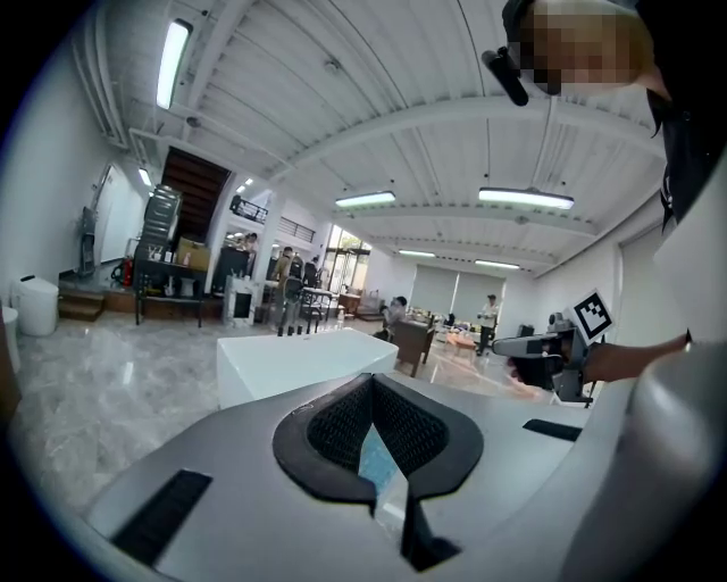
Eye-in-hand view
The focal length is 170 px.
Give an estimate of the distance between point (508, 331) and point (476, 159). I need it in cm. Reply in plain English.

The distance from point (508, 331) to point (476, 159) is 475 centimetres.

Give an estimate of the distance between point (431, 214) and point (431, 194). I need it in cm. Reply in plain English.

The distance from point (431, 214) to point (431, 194) is 38 centimetres.

Give an estimate of the distance between point (479, 216) and point (385, 370). I need it in cm. Reply in plain English.

The distance from point (479, 216) to point (385, 370) is 275 centimetres.

Is point (479, 216) nearer the camera than point (382, 256), or is it the reverse? Reply in plain English.

In the depth comparison of point (479, 216) and point (382, 256), the closer one is point (479, 216).

what is distance of point (431, 194) to the camera
I need it in cm. Reply in plain English.

Point (431, 194) has a depth from the camera of 260 centimetres.

Which is closer: point (508, 331), point (385, 370)? Reply in plain English.

Looking at point (508, 331) and point (385, 370), what sits nearer the lens is point (385, 370).

the depth at point (431, 214) (cm)? Reply in plain English.

The depth of point (431, 214) is 290 centimetres.

